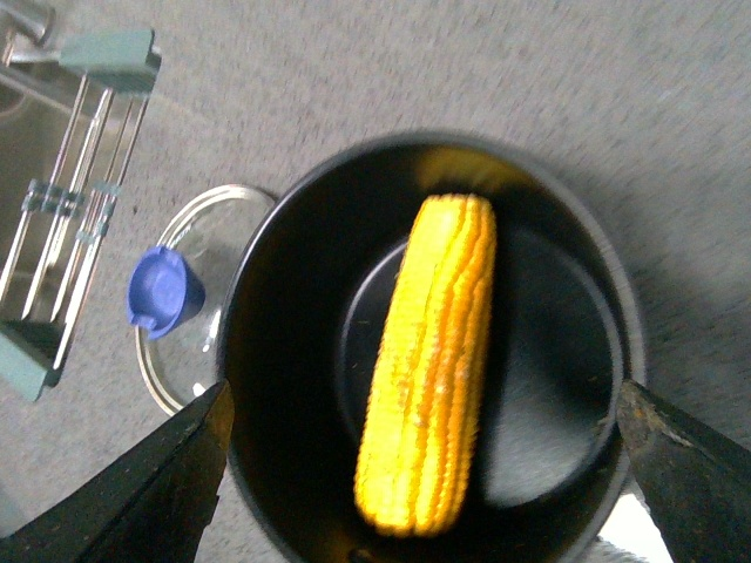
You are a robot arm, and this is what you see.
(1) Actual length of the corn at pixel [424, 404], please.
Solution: 14.9cm.
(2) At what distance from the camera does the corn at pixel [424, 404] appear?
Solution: I'd estimate 19.9cm.
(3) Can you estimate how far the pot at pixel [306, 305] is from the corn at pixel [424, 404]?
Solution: About 8.0cm.
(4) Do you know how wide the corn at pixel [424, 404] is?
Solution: 4.8cm
